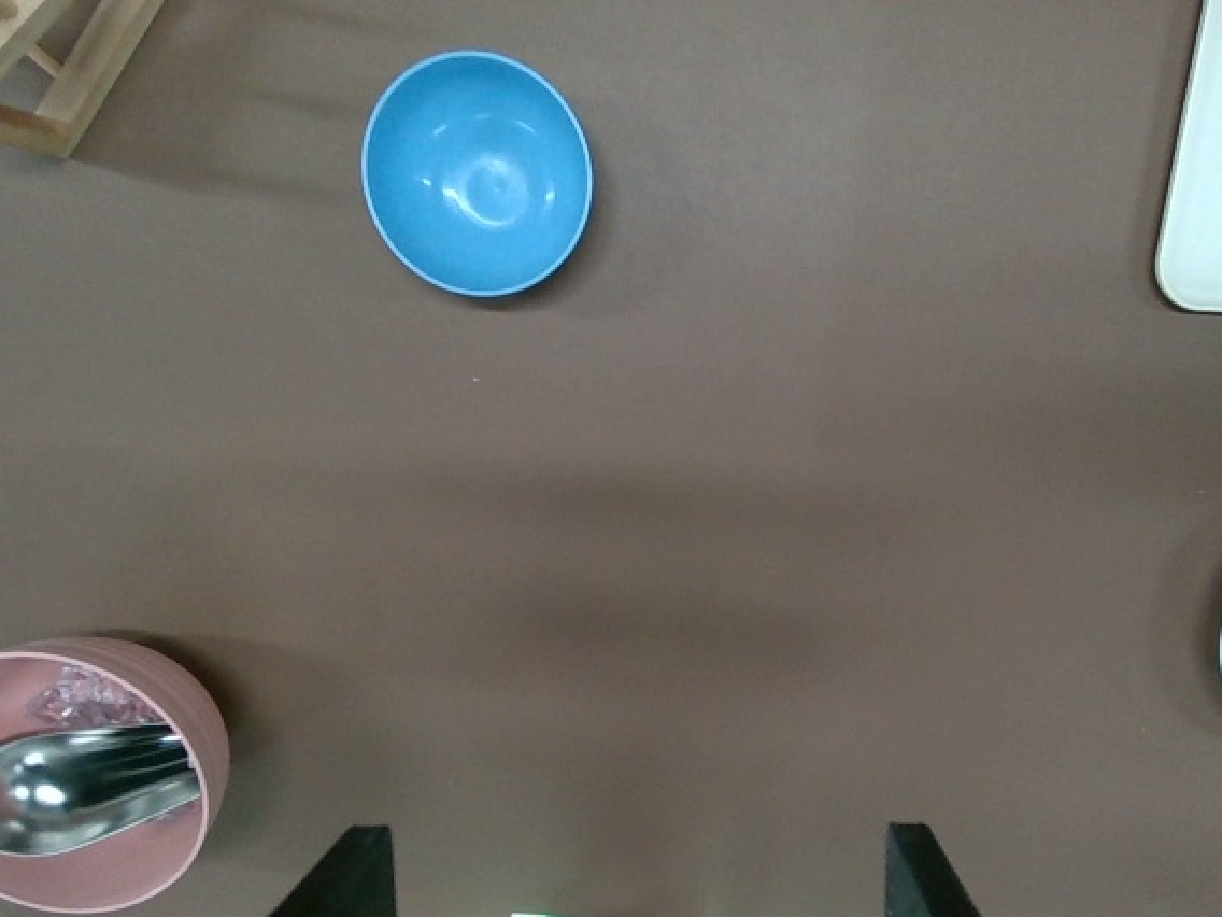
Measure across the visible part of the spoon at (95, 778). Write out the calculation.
Physical span ~ 8.0 cm
Edge pixels: (90, 730), (102, 839)
Apparent span = sqrt((102 - 90)**2 + (839 - 730)**2) = 110 px
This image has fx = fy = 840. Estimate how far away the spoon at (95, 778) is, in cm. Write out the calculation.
Distance from the camera = focal length * physical span / apparent span = 840 * 8.0 / 110 = 61.1 cm
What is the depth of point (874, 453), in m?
0.59
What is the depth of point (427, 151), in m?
0.51
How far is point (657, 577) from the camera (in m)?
0.61
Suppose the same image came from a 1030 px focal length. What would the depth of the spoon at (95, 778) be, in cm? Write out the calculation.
Distance from the camera = focal length * physical span / apparent span = 1030 * 8.0 / 110 = 74.9 cm
